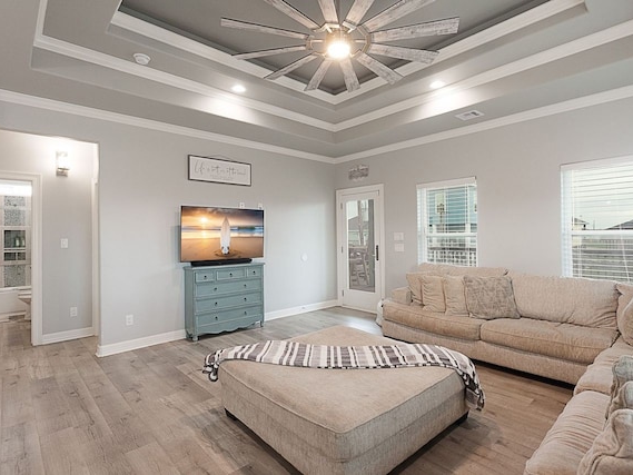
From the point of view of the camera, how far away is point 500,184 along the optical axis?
4189 millimetres

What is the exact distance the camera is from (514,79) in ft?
11.0

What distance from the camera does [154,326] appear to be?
4.30 m

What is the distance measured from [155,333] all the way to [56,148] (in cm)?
277

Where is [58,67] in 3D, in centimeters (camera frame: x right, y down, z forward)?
(-219, -145, 304)

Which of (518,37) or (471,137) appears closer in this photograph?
(518,37)

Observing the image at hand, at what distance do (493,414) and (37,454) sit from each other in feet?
9.82

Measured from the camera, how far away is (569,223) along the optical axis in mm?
3717

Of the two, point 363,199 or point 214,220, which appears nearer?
point 214,220

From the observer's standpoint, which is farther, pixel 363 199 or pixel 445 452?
pixel 363 199

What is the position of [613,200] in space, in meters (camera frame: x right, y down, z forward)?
(2.99, -0.37, 3.44)

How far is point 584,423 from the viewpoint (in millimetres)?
1504

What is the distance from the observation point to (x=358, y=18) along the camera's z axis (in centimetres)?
226

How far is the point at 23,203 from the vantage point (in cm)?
601

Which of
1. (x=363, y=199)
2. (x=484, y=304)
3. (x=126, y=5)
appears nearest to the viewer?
(x=126, y=5)

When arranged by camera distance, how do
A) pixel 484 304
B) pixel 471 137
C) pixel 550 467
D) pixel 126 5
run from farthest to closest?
pixel 471 137 → pixel 484 304 → pixel 126 5 → pixel 550 467

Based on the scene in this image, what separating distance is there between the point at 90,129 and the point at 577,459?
472cm

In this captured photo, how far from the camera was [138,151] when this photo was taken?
13.8 feet

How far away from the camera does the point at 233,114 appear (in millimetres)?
4135

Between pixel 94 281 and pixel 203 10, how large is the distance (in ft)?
11.9

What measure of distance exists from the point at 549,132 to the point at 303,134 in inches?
117

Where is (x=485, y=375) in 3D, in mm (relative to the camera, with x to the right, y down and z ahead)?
(1549, 1262, 3158)

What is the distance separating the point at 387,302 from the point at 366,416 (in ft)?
8.83
